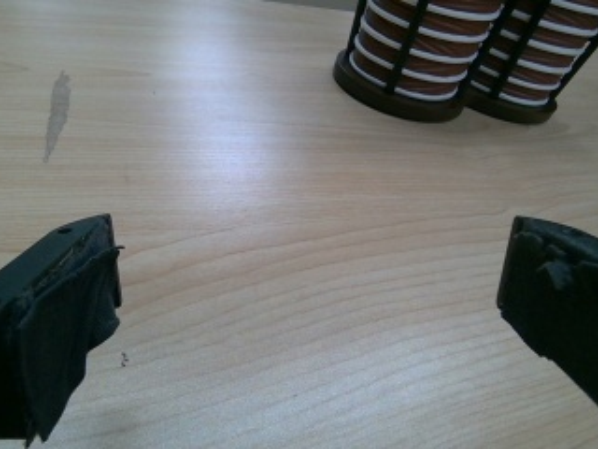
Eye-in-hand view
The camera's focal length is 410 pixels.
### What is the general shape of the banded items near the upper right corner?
Roughly cylindrical

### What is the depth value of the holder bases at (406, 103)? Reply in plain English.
Roughly 29.3 cm.

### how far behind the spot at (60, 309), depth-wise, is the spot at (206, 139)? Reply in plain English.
By about 15.9 cm.

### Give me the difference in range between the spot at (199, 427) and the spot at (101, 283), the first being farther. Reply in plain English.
3.6 cm more distance.

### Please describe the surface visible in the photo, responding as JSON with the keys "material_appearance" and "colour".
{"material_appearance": "wood grain", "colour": "light brown"}

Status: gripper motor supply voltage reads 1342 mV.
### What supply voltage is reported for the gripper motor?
The reported gripper motor supply voltage is 1342 mV.

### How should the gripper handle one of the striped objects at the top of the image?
It should approach the object slowly, grasp it gently around its sides and keep it upright while lifting.

